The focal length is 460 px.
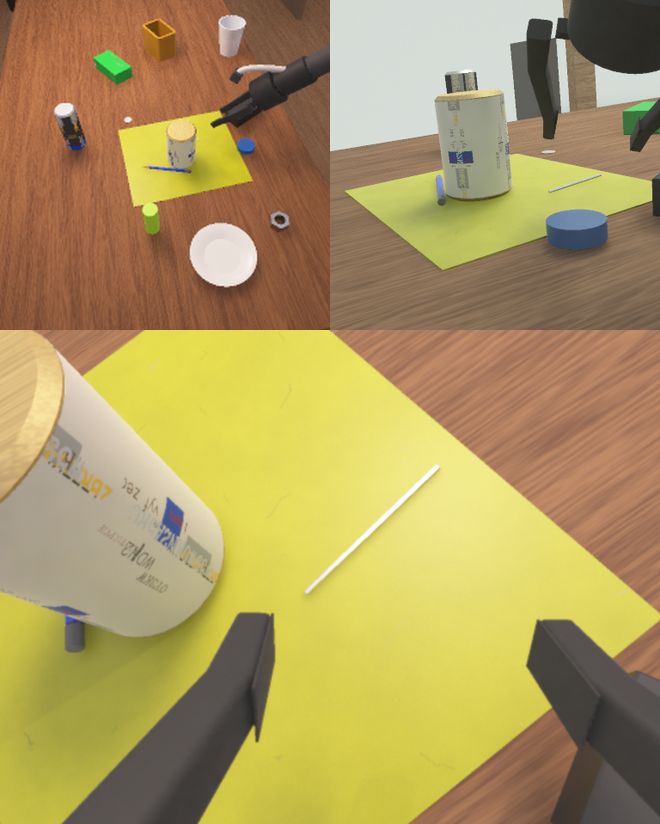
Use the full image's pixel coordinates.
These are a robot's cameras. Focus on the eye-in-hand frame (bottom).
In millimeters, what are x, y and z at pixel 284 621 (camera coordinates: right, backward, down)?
(-20, -201, 19)

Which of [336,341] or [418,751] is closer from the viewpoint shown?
[418,751]

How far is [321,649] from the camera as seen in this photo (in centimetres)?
19.3

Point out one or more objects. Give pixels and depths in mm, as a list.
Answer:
- can (66,494): 127 mm

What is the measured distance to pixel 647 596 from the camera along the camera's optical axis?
0.572 ft

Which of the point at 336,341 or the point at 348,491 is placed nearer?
the point at 348,491

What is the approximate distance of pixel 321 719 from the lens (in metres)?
0.183

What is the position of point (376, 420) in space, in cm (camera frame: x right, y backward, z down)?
(2.3, -22.6, -7.7)

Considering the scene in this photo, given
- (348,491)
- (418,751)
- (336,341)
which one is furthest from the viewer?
(336,341)

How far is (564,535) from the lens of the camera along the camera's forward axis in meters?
0.187

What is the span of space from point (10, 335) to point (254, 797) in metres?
0.172

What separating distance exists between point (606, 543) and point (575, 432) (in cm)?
5.3

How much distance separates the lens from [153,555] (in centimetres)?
16.6

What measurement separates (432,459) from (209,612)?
0.124 m

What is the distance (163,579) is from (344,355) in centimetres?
15.4

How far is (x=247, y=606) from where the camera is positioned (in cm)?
20.7

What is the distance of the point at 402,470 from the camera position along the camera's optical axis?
8.40 inches

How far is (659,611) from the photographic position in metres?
0.172
